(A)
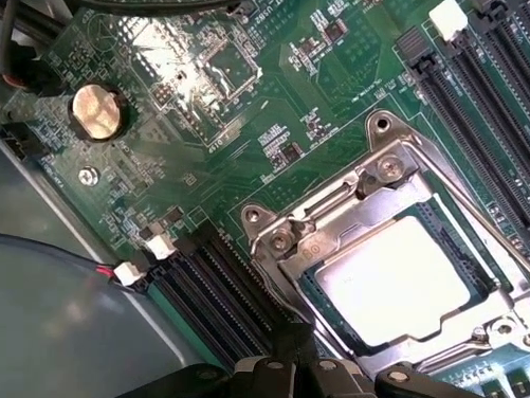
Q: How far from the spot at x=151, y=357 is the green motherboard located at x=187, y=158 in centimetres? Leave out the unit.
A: 8.3
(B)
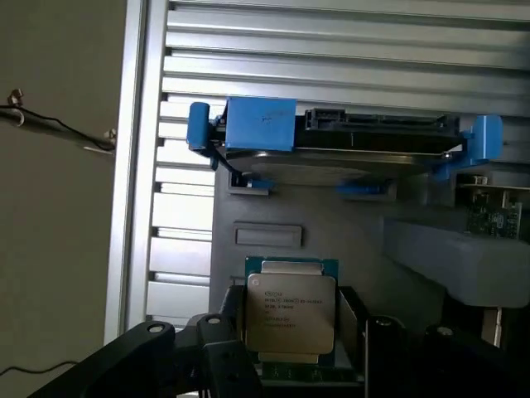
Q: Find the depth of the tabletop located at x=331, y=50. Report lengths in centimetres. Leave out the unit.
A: 27.7
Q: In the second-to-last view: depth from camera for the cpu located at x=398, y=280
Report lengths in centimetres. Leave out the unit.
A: 14.5
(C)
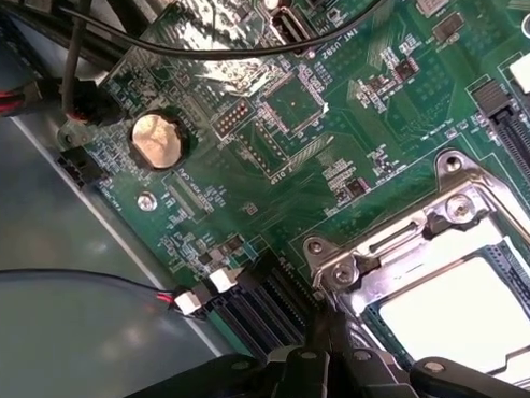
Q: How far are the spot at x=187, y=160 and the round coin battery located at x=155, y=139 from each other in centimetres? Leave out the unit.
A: 1.4
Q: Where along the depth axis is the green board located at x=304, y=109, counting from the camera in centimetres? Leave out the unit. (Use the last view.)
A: 14.2
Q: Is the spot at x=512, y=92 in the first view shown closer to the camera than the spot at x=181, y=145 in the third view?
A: yes
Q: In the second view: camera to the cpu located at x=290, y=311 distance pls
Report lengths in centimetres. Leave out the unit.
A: 13.8
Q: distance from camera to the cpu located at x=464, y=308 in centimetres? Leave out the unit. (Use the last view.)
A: 13.9
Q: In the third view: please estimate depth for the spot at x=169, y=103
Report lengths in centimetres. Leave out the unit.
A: 15.7
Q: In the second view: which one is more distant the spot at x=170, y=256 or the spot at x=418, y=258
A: spot at x=170, y=256
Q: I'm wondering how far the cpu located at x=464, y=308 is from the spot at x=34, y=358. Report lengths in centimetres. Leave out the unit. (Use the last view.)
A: 13.9
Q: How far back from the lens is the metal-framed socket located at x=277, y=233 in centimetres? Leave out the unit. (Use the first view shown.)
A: 15.2
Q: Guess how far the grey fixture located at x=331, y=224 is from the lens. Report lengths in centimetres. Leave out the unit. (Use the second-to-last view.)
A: 27.1
